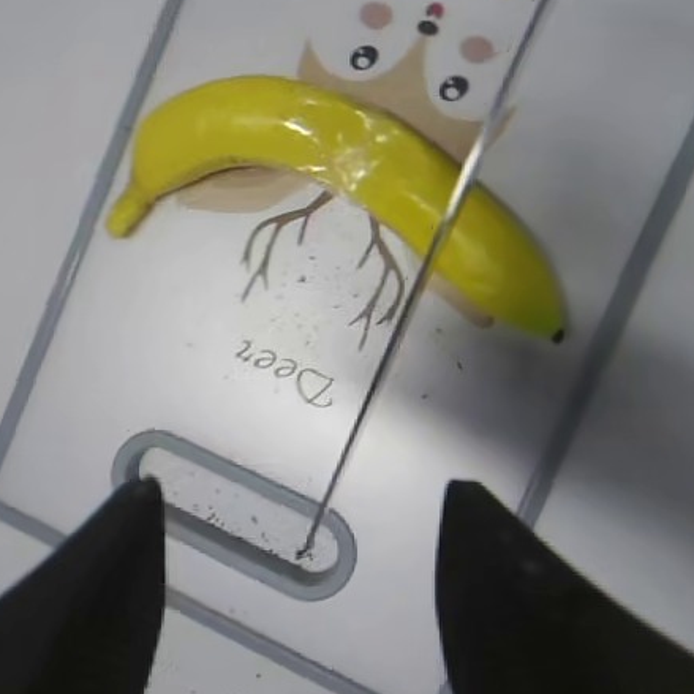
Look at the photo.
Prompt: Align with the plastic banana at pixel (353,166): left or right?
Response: right

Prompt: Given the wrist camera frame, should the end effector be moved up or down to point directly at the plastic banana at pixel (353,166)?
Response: up

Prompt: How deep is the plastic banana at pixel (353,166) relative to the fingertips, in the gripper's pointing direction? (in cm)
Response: 18.4

